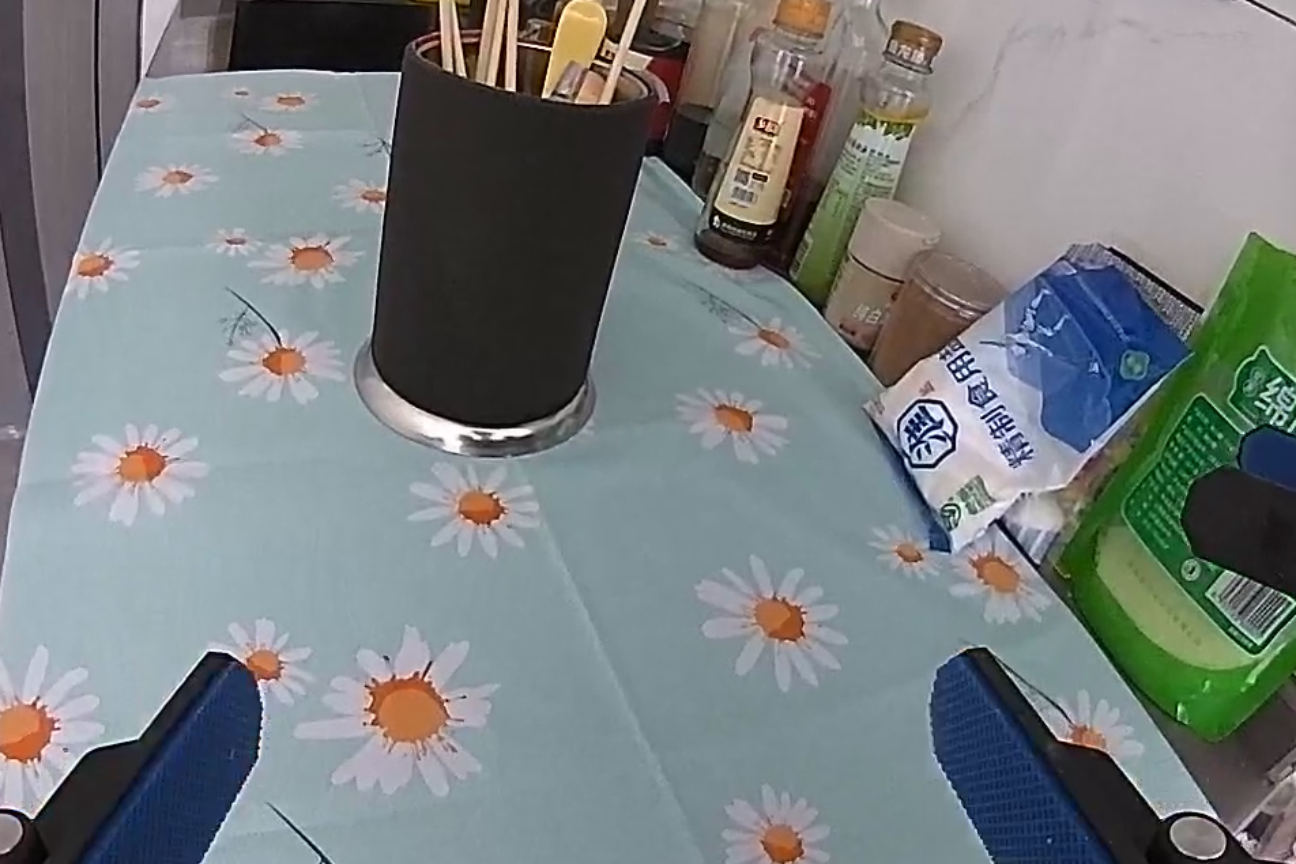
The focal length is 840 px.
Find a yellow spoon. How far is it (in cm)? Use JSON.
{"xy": [579, 36], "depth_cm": 28.1}
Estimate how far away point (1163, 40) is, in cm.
35.1
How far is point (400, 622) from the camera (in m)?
0.298
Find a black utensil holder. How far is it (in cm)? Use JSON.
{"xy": [511, 195], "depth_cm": 31.2}
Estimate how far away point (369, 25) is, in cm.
111.0
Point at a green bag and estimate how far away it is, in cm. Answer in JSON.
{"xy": [1281, 368], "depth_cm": 28.9}
